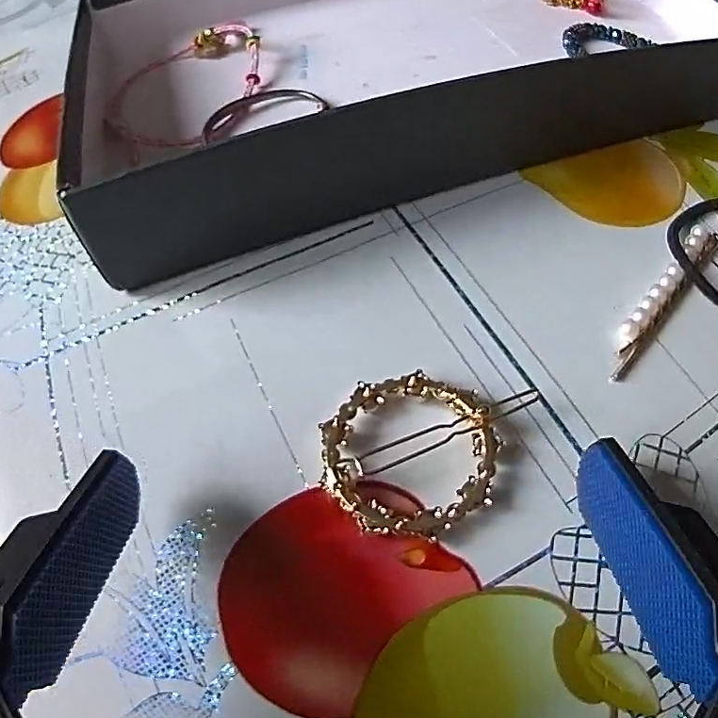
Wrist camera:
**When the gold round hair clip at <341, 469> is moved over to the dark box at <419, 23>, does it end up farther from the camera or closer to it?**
Farther

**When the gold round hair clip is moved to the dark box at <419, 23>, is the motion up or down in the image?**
Up

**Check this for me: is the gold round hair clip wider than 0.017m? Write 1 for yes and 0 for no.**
1

